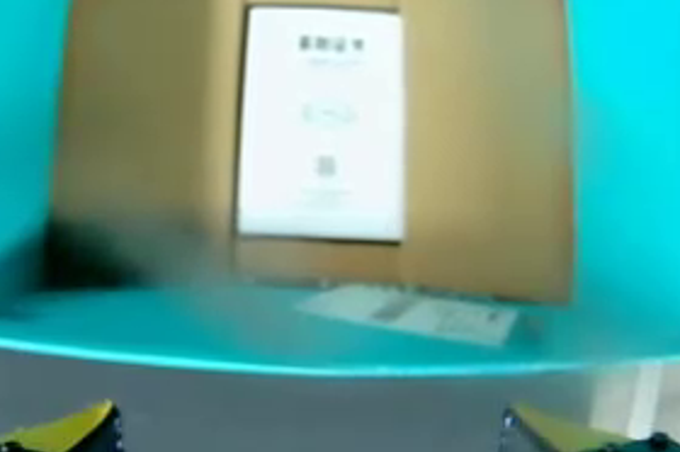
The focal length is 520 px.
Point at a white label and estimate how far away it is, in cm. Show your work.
Pixel: (324, 66)
Edges: (240, 119), (403, 127)
Apparent size = √((403 - 240)² + (127 - 119)²) = 163 px
Actual size ≈ 11.2 cm
Distance from the camera = focal length × actual size / apparent size = 520 × 11.2 / 163 = 35.7 cm
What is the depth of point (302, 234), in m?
0.35
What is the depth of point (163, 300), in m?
0.30
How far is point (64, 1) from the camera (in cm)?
33.2
